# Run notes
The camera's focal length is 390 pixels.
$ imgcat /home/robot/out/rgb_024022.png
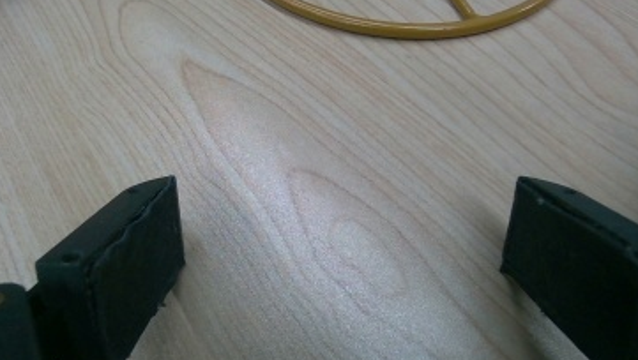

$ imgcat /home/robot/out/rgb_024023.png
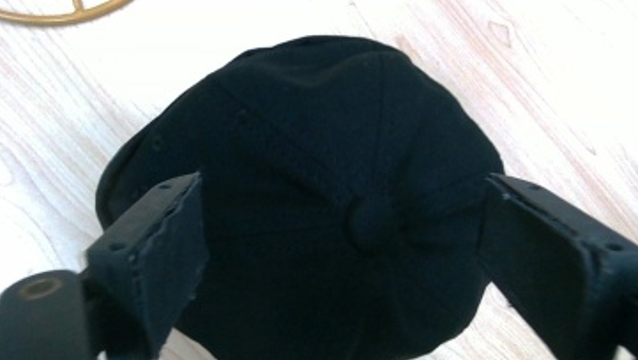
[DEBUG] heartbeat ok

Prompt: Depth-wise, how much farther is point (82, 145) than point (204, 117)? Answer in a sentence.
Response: Point (82, 145) is farther from the camera than point (204, 117) by 0.070 m.

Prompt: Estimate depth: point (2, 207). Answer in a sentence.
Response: The distance between the camera and point (2, 207) comes out to 0.202 m.

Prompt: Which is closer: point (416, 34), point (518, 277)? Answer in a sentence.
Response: Of point (416, 34) and point (518, 277), the shallower in depth is point (518, 277).

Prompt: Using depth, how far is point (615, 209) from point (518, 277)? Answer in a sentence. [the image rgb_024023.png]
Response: The vector from point (615, 209) to point (518, 277) has a length of 0.233 m.

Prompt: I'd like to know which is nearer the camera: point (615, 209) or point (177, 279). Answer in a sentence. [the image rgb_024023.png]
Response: Measured from the camera, the closer of point (615, 209) and point (177, 279) is point (177, 279).

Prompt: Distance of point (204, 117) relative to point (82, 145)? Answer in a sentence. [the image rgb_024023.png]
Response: The actual distance between point (82, 145) and point (204, 117) is close to 0.113 m.

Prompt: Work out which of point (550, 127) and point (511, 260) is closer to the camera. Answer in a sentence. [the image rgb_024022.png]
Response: Of point (550, 127) and point (511, 260), nearest the camera position is point (511, 260).

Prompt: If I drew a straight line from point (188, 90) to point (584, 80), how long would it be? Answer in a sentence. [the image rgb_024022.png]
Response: In the real scene, point (188, 90) and point (584, 80) are separated by 0.133 m, point to point.

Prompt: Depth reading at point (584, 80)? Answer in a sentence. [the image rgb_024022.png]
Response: Point (584, 80) lies at roughly 0.130 m from the camera.

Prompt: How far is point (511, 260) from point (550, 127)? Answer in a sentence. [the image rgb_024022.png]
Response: The straight-line distance between point (511, 260) and point (550, 127) is 0.051 m.

